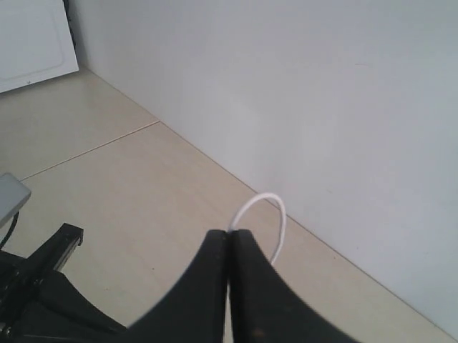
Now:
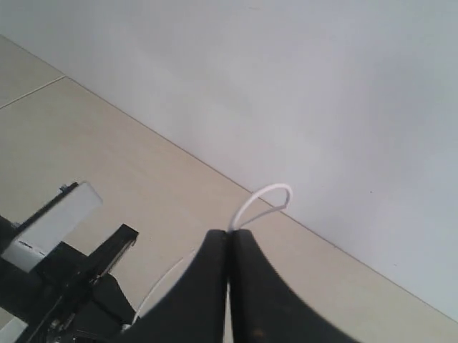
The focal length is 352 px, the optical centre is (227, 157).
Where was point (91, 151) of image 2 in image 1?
[179, 193]
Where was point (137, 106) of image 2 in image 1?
[225, 153]
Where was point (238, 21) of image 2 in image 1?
[346, 78]
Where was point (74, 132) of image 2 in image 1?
[165, 173]
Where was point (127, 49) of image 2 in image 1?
[225, 100]
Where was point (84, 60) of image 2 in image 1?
[181, 108]
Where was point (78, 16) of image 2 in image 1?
[183, 69]
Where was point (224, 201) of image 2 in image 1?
[308, 258]
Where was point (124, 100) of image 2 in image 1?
[213, 147]
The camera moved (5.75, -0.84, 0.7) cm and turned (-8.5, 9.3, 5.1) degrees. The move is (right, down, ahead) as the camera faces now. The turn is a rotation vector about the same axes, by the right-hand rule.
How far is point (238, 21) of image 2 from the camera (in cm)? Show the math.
Same point in image 1: (346, 78)
Lens distortion: small
With the camera's turn undone = (346, 78) rotated by (8.5, -9.3, -5.1) degrees = (279, 17)
Shift in x = 279 - 238 = 41 px
Pixels from centre = 279 - 227 = 52 px
Depth = (focal length * move right - pixels from centre * move ahead) / shift = (352 * 5.75 - 52 * 0.7) / 41 = (2024 - 36.4) / 41 = 1987.6 / 41 = 48.5 cm
